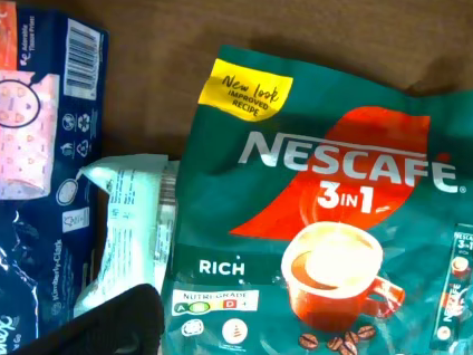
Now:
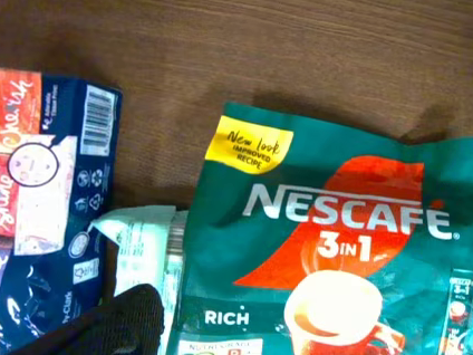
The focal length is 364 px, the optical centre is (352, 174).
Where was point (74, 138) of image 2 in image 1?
[56, 77]
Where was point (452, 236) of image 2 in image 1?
[458, 189]
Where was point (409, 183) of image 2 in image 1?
[415, 135]
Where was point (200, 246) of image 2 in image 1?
[193, 194]
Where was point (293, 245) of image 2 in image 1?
[292, 194]
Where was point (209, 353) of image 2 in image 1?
[203, 303]
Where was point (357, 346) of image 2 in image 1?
[355, 300]
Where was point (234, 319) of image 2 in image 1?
[230, 269]
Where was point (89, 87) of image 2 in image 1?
[71, 22]
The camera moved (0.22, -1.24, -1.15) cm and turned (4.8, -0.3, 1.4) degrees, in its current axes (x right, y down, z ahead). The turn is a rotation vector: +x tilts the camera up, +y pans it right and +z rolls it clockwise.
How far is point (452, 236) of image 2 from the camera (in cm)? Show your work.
Same point in image 1: (458, 189)
Lens distortion: small
With the camera's turn undone = (458, 189) rotated by (-4.8, 0.3, -1.4) degrees = (462, 217)
Shift in y = 217 - 236 = -19 px
Pixels from centre = 217 - 174 = 43 px
Depth = (focal length * move down - pixels from centre * move ahead) / shift = (364 * (-1.24) - 43 * (-1.15)) / (-19) = (-451.36 - (-49.45)) / (-19) = -401.91 / (-19) = 21.2 cm
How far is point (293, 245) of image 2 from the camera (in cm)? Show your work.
Same point in image 1: (292, 194)
Lens distortion: small
With the camera's turn undone = (292, 194) rotated by (-4.8, 0.3, -1.4) degrees = (294, 226)
Shift in y = 226 - 245 = -19 px
Pixels from centre = 226 - 174 = 52 px
Depth = (focal length * move down - pixels from centre * move ahead) / shift = (364 * (-1.24) - 52 * (-1.15)) / (-19) = (-451.36 - (-59.8)) / (-19) = -391.56 / (-19) = 20.6 cm
